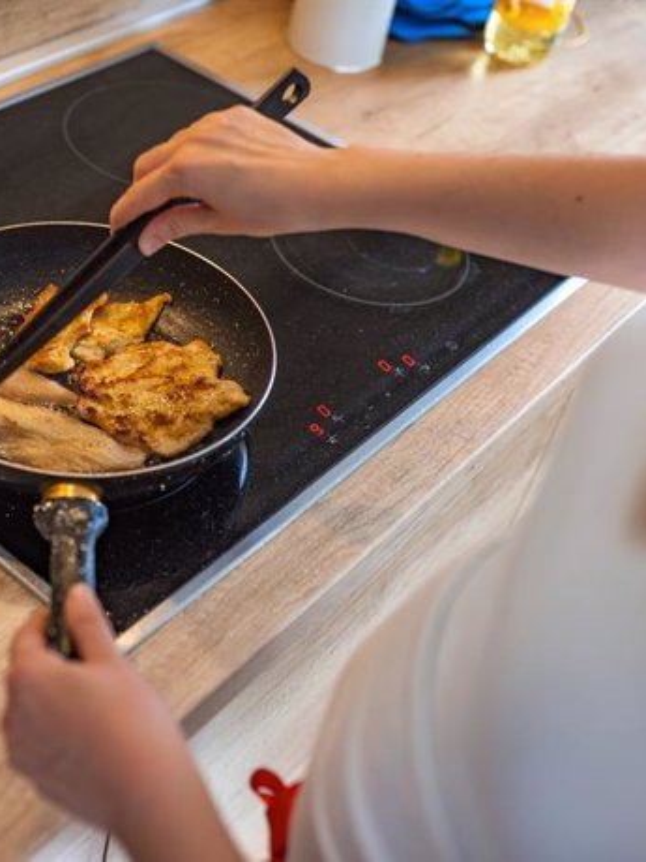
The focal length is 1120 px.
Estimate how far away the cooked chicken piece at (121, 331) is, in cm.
94.9
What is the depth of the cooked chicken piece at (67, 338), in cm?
92.2
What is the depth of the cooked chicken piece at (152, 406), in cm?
86.2
